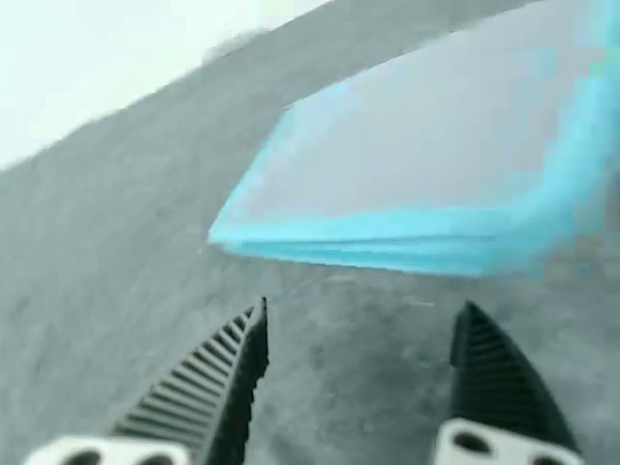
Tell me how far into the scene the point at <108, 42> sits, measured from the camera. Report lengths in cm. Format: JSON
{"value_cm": 35.8}

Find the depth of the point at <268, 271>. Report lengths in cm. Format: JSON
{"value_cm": 23.9}

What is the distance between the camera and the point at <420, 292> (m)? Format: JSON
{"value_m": 0.207}

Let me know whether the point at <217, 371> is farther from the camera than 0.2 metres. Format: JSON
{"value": false}

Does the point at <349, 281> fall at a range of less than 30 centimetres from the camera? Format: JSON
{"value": true}

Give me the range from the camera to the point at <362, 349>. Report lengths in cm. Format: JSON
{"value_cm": 20.2}

